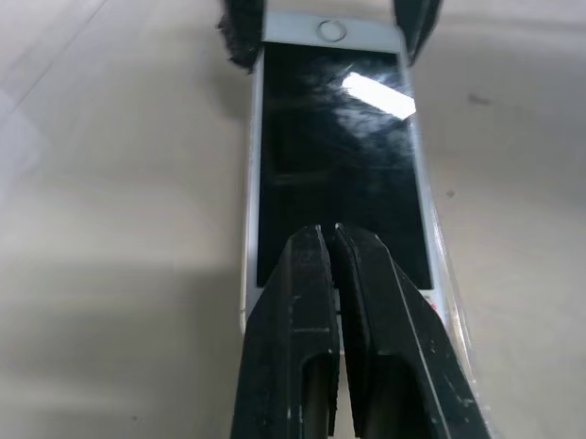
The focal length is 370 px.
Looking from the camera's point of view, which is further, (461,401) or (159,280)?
(159,280)

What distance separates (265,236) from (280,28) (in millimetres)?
81

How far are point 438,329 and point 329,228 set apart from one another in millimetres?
48

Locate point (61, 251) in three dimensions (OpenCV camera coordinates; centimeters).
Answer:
(-7.5, 1.0, 11.9)

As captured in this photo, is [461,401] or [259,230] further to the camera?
[259,230]

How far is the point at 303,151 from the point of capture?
11.6 centimetres

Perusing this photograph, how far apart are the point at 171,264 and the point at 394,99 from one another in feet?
0.30

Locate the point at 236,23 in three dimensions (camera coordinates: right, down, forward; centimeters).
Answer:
(-1.9, -6.6, 12.4)

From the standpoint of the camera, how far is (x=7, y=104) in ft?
0.52

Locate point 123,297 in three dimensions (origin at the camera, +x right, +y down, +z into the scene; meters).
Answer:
(-0.051, 0.023, 0.110)

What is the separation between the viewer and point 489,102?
15.1 cm

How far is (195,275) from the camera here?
113mm

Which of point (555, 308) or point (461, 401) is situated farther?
point (555, 308)

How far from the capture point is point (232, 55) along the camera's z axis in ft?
0.43

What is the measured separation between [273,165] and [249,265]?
0.03 metres

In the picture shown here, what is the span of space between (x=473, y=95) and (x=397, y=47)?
0.136 ft

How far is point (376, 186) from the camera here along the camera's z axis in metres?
0.11

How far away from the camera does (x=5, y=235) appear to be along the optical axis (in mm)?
123

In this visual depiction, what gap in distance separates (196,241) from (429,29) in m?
0.11

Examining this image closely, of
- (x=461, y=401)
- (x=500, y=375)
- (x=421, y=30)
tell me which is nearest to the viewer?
(x=461, y=401)

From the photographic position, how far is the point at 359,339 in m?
0.06

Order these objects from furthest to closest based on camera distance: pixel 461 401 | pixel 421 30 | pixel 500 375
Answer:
pixel 421 30 → pixel 500 375 → pixel 461 401

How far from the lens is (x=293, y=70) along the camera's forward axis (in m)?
0.13
